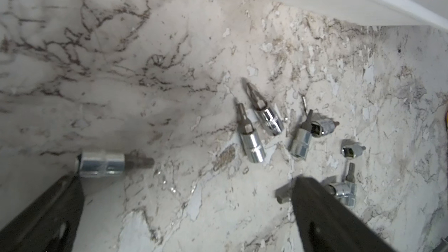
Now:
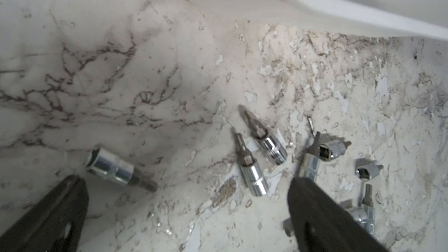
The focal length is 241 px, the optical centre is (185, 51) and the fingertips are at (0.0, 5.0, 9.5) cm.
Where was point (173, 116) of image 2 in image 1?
[182, 81]
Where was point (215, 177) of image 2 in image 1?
[217, 142]
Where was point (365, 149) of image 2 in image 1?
[350, 130]
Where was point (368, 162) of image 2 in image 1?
[353, 143]
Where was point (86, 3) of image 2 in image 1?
out of view
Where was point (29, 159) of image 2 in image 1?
[47, 108]
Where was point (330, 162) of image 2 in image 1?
[319, 138]
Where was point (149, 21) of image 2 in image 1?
out of view
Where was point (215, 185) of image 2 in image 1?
[216, 151]
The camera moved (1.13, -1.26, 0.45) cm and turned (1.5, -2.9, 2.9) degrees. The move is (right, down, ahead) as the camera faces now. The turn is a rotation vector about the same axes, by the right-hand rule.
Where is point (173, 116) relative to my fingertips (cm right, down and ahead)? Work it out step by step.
In image 1: (182, 81)
Lens distortion: small, but non-square pixels can throw off triangulation
Depth ≈ 12.0 cm
Right of the camera ≈ -0.6 cm
Down from the camera ≈ 3.0 cm
From the fingertips = (right, down, depth) - fingertips = (-0.6, 3.0, 12.0) - (0.0, 5.0, 9.5) = (-0.6, -2.0, 2.5) cm
Is that point where the fingertips would close? no
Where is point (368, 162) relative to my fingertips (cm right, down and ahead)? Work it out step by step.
In image 1: (353, 143)
Lens distortion: small
Corrected for the turn = (353, 143) rotated by (-1.5, 2.9, -2.9) degrees = (379, 145)
Parallax in y = 145 - 162 = -17 px
Pixels from centre = 145 - 51 = 94 px
Depth = (focal length · move down - pixels from centre · move ahead) / parallax = (241 · (-1.26) - 94 · 0.45) / (-17) = (-303.66 - 42.3) / (-17) = -345.96 / (-17) = 20.4 cm
Right of the camera ≈ 15.6 cm
Down from the camera ≈ 8.8 cm
From the fingertips = (right, down, depth) - fingertips = (15.6, 8.8, 20.4) - (0.0, 5.0, 9.5) = (15.6, 3.8, 10.9) cm
Is that point where the fingertips would close? no
